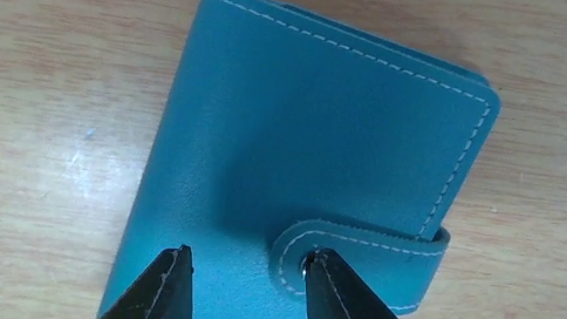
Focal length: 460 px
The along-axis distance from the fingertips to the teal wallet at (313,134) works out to 0.021 meters.
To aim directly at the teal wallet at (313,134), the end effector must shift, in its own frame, up.
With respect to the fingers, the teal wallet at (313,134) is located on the right.
